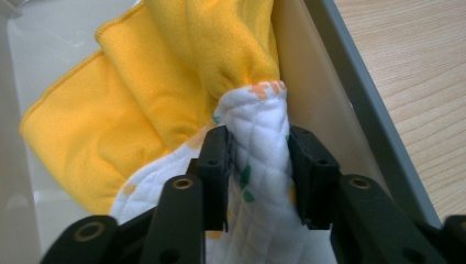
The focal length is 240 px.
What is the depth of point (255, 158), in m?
0.085
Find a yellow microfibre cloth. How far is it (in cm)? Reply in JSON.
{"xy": [188, 50], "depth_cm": 9.7}
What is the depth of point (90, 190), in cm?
12.9
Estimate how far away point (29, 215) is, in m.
0.149
